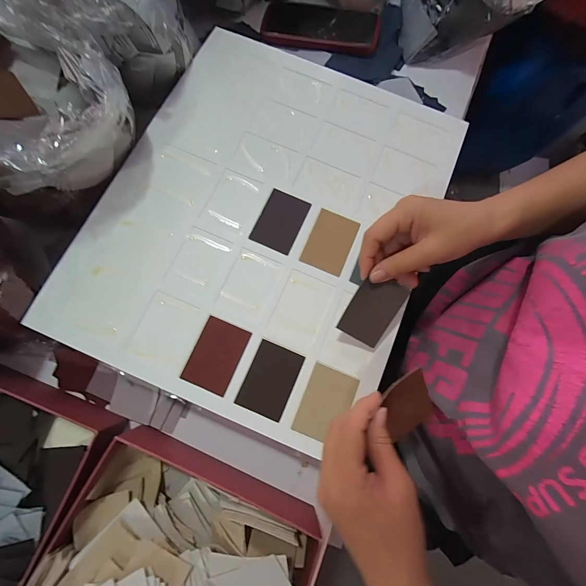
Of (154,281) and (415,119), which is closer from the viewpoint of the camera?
(154,281)

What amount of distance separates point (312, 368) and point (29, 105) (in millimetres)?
381

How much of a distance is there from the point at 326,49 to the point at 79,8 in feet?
0.999

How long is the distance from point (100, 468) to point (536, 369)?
1.195ft

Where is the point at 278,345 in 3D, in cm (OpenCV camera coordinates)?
(-1.5, 5.4, 29.7)

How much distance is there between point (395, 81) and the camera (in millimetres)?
426

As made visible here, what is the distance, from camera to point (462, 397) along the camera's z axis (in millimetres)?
261

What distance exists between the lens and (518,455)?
0.610 ft

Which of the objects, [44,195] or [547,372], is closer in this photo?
[547,372]

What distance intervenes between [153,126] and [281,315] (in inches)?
10.90

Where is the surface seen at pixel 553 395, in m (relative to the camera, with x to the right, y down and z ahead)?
(0.167, 0.066, 0.186)

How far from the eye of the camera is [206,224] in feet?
1.065

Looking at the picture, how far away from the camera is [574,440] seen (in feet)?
0.555

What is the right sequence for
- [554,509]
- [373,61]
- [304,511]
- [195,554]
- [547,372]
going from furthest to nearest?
[373,61] > [304,511] > [195,554] > [547,372] > [554,509]

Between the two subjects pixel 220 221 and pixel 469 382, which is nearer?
pixel 469 382

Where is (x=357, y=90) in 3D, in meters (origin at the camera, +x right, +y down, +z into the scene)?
(0.083, -0.259, 0.372)

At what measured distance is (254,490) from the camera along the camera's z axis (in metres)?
0.287

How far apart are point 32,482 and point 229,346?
238 millimetres

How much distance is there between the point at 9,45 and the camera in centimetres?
29.3

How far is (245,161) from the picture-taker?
13.45 inches

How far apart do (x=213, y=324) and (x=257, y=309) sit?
48mm

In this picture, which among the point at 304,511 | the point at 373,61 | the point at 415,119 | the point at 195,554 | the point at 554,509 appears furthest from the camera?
the point at 373,61

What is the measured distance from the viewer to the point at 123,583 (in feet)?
0.757
